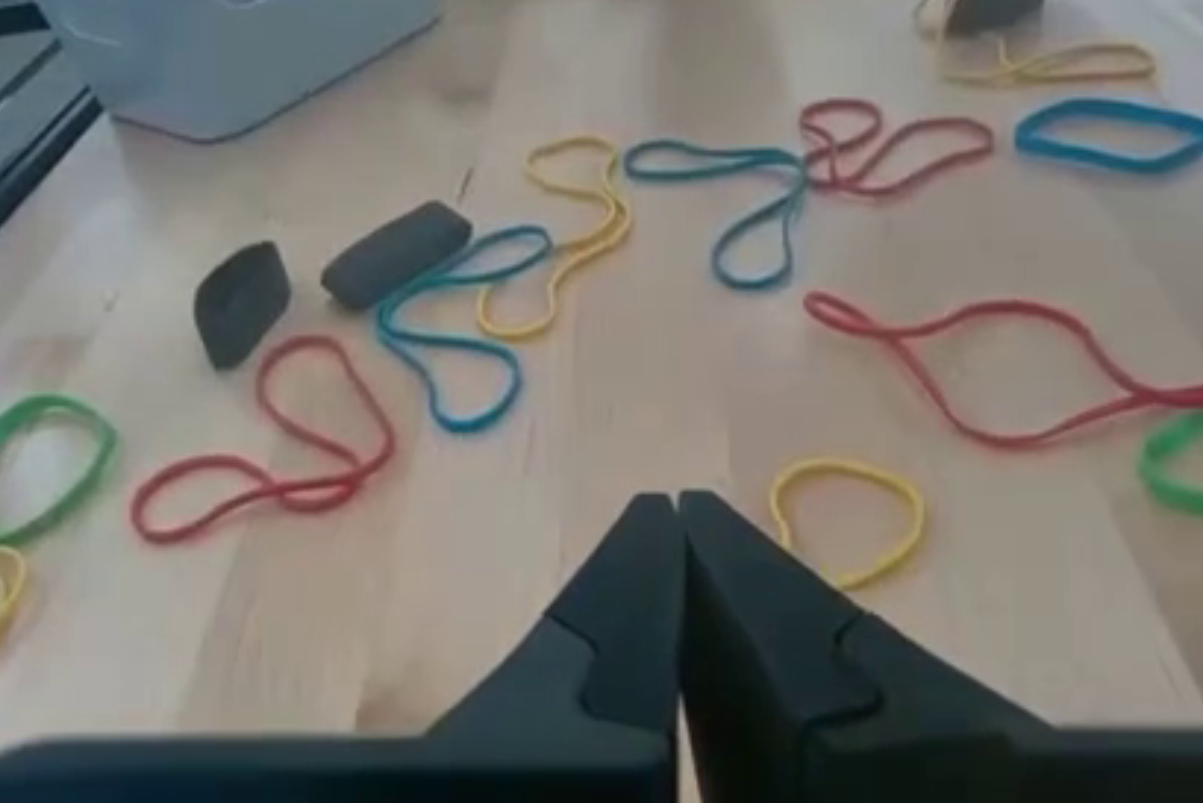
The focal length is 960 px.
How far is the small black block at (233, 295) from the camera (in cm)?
34.1
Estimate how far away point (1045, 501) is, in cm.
24.4
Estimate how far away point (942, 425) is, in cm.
26.9
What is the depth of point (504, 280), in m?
0.351
